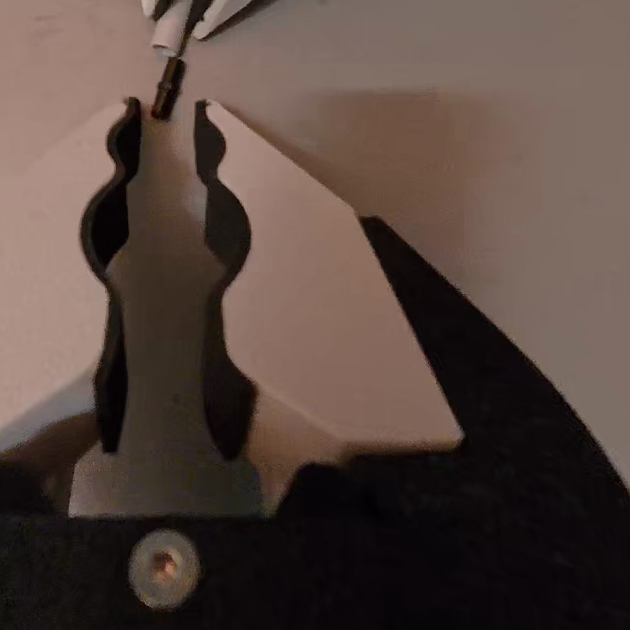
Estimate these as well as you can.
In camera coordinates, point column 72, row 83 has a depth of 5.3 inches.
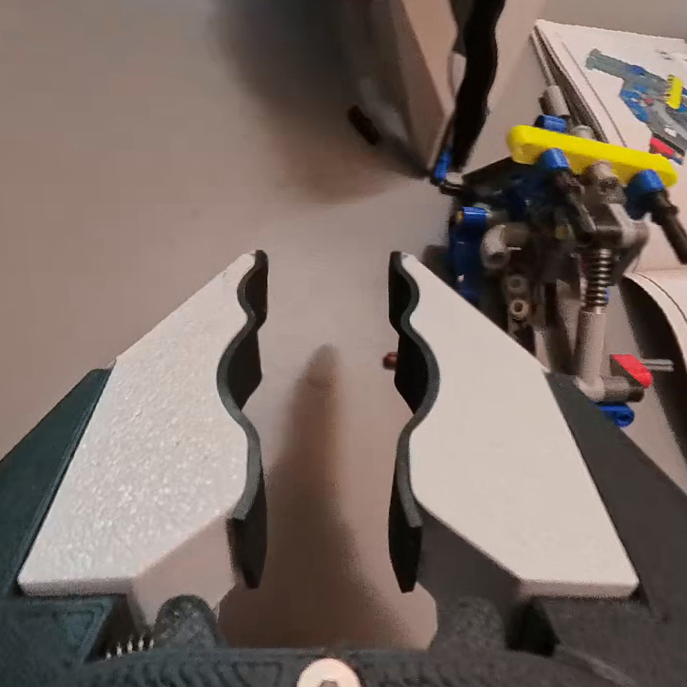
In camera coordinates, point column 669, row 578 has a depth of 2.6 inches.
